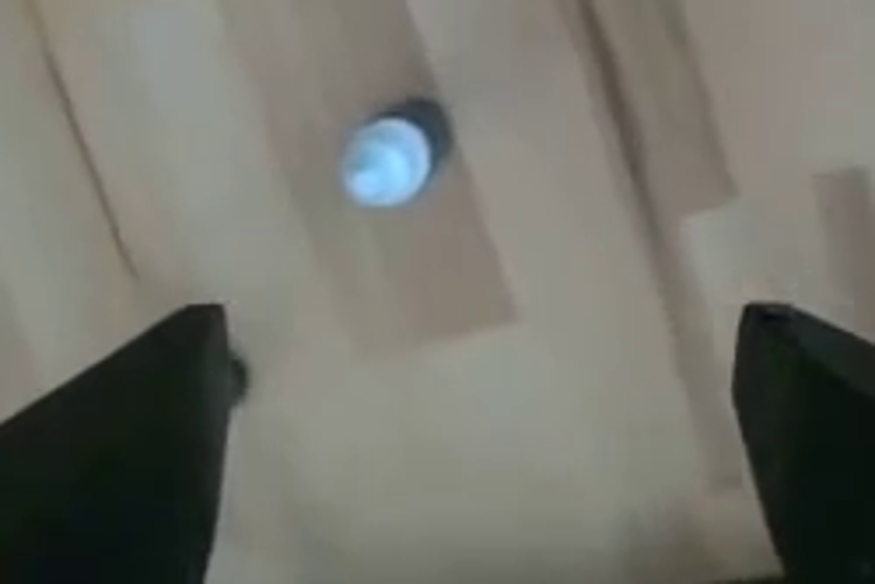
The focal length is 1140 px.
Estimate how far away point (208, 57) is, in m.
0.285
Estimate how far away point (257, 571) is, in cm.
32.0
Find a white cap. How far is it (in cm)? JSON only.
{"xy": [386, 155], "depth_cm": 23.9}
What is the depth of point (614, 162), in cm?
26.9
